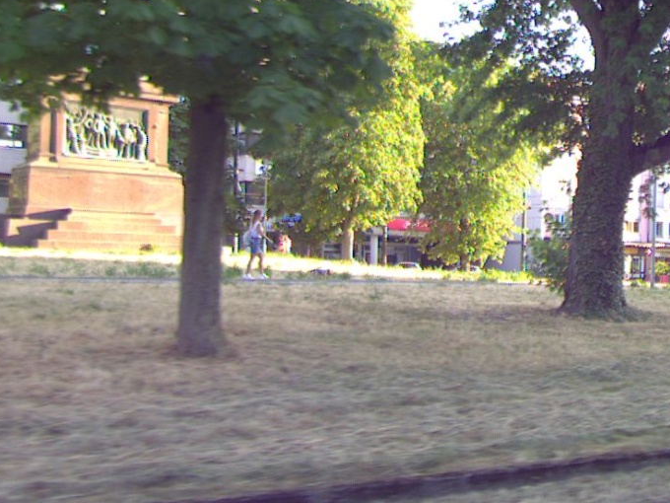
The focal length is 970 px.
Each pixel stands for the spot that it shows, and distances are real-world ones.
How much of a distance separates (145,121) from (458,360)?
27117mm

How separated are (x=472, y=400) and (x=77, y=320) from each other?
6.07 meters

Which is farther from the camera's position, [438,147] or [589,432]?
[438,147]

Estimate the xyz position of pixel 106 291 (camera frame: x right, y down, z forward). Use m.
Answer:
(-3.40, 0.59, 15.72)

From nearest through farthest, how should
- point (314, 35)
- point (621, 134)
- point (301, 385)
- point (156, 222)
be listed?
1. point (301, 385)
2. point (314, 35)
3. point (621, 134)
4. point (156, 222)

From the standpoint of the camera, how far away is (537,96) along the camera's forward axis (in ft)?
57.2

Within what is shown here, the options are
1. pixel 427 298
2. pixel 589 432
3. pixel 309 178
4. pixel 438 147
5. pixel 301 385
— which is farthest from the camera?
pixel 438 147

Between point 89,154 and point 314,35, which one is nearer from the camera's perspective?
point 314,35

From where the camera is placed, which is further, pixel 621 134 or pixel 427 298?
pixel 427 298

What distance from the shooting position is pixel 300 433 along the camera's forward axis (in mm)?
6579

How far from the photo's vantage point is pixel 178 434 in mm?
6572

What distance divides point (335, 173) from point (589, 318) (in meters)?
37.0

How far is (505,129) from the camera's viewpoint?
1788 centimetres

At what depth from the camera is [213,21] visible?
8402 millimetres

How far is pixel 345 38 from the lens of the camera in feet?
27.6

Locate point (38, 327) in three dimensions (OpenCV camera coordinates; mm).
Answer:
(-3116, 798, 11161)

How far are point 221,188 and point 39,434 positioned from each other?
3791mm

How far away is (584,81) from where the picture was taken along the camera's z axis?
14.2 m

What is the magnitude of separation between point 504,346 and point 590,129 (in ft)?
21.2

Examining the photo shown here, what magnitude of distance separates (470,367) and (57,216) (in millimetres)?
25105

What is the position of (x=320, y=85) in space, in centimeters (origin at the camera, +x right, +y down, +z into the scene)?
(-11, -148, 921)

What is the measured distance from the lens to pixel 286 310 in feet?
46.4

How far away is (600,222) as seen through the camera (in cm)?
1603
